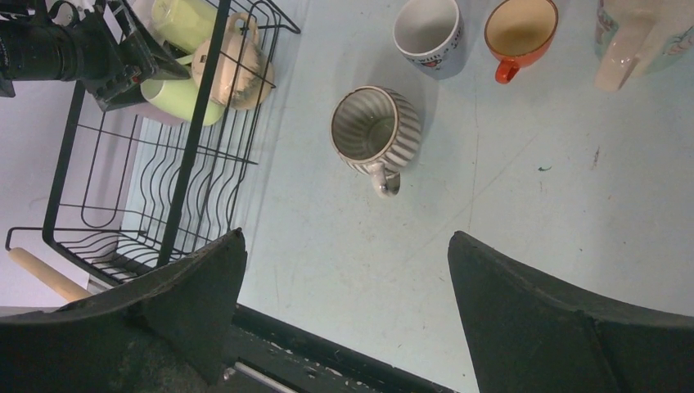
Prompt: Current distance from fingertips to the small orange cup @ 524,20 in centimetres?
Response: 33.1 cm

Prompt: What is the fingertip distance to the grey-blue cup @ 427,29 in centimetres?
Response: 31.7 cm

